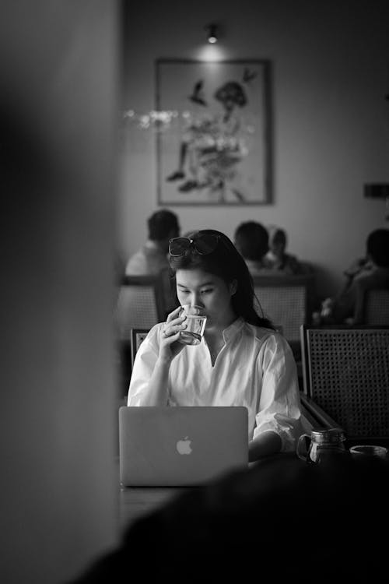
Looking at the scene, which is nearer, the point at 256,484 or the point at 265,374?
the point at 256,484

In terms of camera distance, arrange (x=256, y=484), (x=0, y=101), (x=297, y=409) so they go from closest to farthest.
(x=256, y=484), (x=0, y=101), (x=297, y=409)

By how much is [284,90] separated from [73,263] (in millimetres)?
5897

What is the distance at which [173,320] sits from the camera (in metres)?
1.73

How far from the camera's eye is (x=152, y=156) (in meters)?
6.13

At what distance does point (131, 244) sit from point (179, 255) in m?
4.18

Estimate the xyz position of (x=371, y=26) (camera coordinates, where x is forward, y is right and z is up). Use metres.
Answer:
(6.11, 1.45, 2.17)

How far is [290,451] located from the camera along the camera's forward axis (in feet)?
5.52

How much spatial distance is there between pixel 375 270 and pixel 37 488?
3951mm

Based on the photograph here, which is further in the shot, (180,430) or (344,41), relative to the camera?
(344,41)

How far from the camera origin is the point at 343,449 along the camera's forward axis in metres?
1.43

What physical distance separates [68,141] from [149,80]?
5757 millimetres

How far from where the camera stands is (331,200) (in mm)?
6195

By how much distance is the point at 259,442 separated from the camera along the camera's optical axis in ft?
5.30

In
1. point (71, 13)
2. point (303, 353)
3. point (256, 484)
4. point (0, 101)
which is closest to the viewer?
point (256, 484)

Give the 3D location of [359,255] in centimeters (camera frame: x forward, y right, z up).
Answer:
(623, 137, 31)

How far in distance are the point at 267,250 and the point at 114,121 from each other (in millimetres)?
3483

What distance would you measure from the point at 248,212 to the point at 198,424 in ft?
16.1

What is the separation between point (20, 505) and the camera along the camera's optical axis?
536 mm

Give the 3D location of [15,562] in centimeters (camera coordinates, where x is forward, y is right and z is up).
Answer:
(53, -13, -19)

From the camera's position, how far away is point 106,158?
1.82 ft

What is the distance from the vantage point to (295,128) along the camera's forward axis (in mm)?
6184
